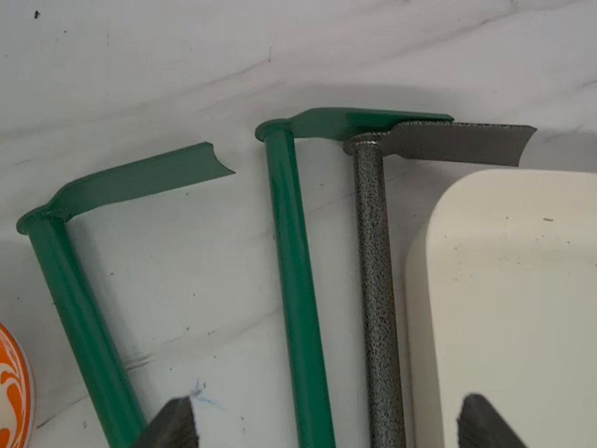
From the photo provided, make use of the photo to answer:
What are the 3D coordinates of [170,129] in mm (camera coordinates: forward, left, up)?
(340, 98, 70)

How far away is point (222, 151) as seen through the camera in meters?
0.34

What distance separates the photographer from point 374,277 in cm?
30.1

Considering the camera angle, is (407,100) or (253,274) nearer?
(253,274)

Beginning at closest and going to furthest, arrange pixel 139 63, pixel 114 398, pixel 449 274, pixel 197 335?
pixel 114 398
pixel 197 335
pixel 449 274
pixel 139 63

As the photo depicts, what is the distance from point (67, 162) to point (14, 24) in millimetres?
131

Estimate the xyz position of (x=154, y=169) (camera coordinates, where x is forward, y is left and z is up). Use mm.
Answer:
(280, 90, 34)

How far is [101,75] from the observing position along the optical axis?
0.35 metres

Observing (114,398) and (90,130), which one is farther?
(90,130)

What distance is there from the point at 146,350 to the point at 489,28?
37.9 cm

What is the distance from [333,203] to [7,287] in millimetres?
226

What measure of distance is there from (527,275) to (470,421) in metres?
0.28

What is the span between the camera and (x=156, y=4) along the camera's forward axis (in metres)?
0.37

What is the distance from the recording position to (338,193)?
33.8 cm

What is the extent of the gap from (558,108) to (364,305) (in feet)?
0.80

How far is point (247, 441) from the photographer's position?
293 millimetres

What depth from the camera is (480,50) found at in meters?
0.39

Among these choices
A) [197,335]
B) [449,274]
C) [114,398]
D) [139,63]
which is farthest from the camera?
[139,63]

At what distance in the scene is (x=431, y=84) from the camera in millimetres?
371

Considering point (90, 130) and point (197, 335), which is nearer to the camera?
point (197, 335)

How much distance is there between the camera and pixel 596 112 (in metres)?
0.38

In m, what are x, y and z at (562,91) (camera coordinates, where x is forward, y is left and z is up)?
(0.380, -0.234, 0.111)

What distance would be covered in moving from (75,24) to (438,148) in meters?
0.31
